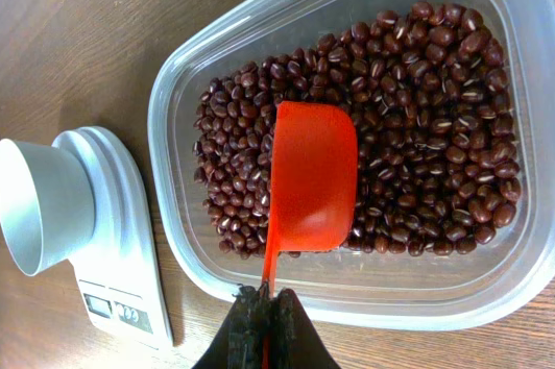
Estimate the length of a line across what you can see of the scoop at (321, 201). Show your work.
Actual size ≈ 2.8 cm
Endpoints: (271, 197), (353, 204)
Apparent size = √((353 − 271)² + (204 − 197)²) = 82 px
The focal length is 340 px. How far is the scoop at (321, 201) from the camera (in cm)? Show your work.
Depth = focal length × actual size / apparent size = 340 × 2.8 / 82 = 11.6 cm
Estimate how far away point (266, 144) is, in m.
0.15
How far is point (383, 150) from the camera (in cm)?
13.8
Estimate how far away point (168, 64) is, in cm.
15.1
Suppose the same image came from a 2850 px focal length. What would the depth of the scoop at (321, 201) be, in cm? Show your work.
Depth = focal length × actual size / apparent size = 2850 × 2.8 / 82 = 97.3 cm
